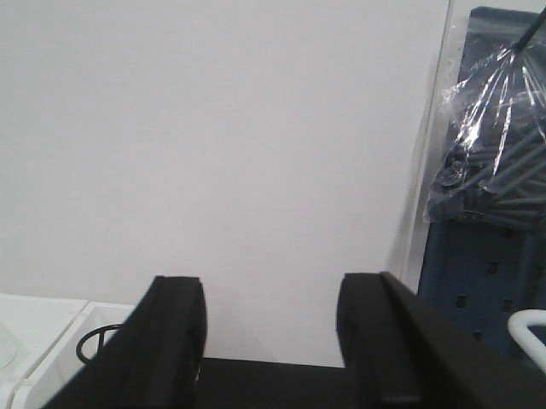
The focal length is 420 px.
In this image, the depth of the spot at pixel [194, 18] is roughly 0.57 metres.
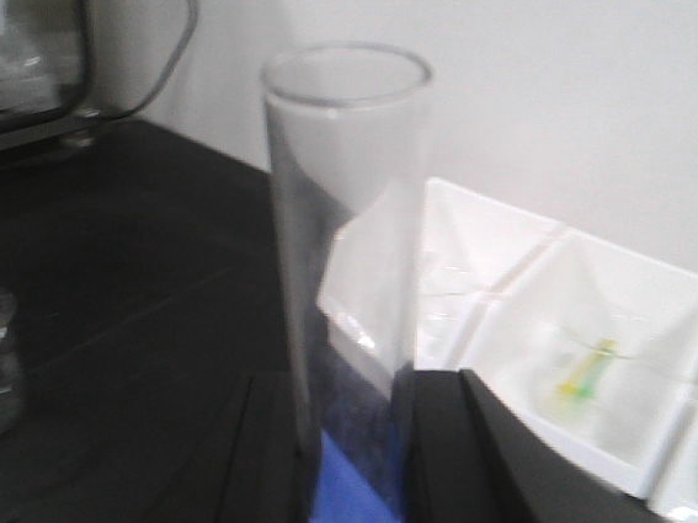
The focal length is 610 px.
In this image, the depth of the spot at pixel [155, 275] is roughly 0.68 metres.
